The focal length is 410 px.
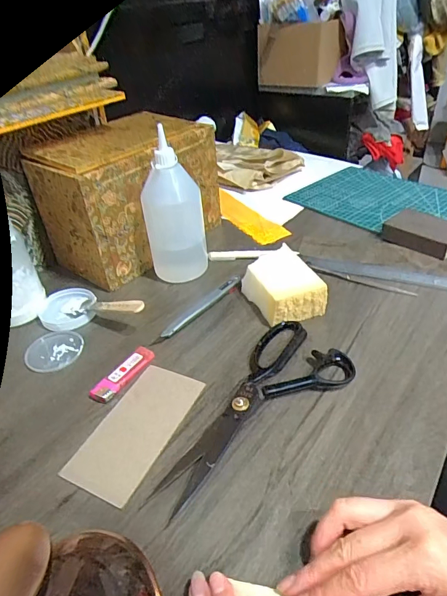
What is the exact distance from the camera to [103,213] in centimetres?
50.0

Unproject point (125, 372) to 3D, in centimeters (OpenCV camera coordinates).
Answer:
(-10.3, 7.8, 42.7)

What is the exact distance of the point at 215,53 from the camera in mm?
1045

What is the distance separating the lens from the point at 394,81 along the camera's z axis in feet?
3.874

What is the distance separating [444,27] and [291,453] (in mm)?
1527

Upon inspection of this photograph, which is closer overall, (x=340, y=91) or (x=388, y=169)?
(x=340, y=91)

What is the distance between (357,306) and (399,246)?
15.7 centimetres

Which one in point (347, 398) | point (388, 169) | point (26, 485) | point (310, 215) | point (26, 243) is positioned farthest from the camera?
point (388, 169)

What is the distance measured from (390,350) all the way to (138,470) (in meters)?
0.288

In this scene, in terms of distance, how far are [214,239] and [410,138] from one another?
119.9 cm

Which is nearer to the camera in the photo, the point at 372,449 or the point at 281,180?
the point at 372,449

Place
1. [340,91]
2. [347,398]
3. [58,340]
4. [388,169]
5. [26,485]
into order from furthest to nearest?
[388,169]
[340,91]
[58,340]
[347,398]
[26,485]

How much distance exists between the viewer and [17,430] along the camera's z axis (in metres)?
0.389

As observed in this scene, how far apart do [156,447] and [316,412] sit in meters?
0.152

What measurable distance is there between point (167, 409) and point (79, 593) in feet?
0.656

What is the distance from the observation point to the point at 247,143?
3.957 feet

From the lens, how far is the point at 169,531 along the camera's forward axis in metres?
0.309

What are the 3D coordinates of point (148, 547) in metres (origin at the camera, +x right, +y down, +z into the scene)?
(-0.055, 0.184, 0.302)

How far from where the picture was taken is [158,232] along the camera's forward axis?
526 mm

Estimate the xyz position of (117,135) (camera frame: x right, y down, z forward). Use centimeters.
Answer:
(-14.5, -22.2, 55.8)

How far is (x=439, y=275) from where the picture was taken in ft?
1.801

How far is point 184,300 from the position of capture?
53.3 cm

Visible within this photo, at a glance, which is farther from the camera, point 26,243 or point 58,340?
point 26,243
